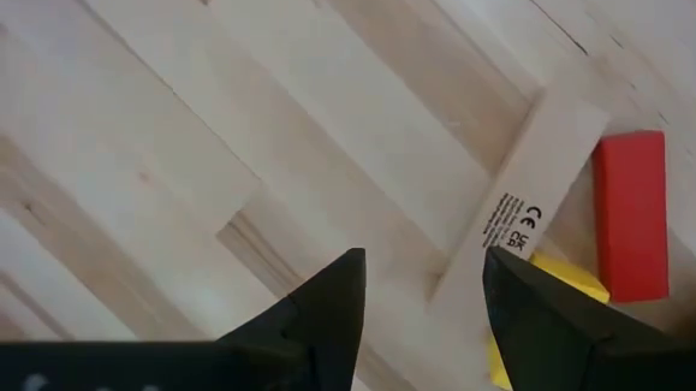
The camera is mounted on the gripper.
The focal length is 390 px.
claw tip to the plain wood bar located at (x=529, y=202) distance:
8.7 centimeters
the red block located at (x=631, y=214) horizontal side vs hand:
Right
